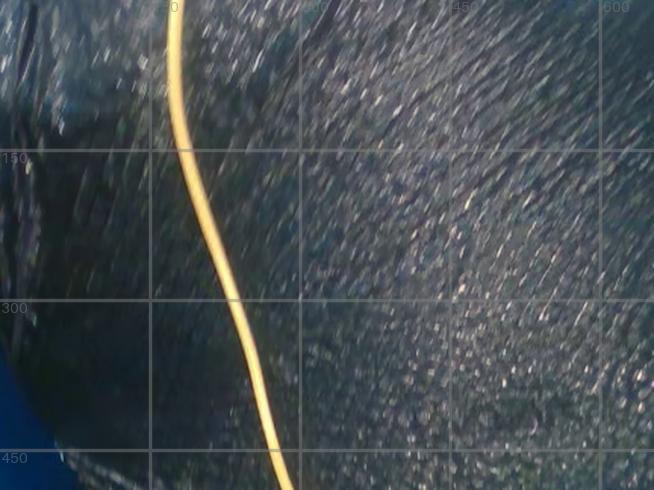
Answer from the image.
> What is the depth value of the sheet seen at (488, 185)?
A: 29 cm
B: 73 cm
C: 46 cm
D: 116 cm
C
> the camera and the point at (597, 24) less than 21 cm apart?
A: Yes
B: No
B
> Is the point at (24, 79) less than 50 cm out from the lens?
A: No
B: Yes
B
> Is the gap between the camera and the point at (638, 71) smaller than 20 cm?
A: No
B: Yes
A
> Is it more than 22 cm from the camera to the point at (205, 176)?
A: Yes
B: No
A
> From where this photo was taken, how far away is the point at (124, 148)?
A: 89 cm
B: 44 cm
B
